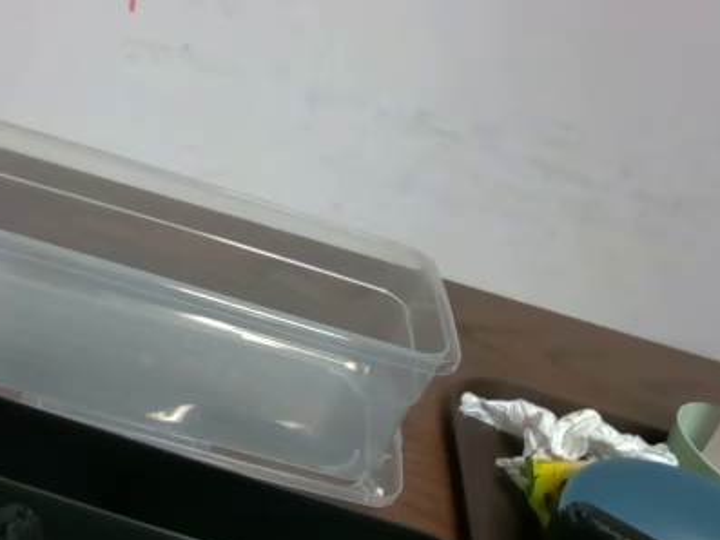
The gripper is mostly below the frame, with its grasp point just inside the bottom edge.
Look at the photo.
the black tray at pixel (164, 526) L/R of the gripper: Left
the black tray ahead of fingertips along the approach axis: 135 mm
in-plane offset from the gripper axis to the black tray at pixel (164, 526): 61 mm to the left, 133 mm down
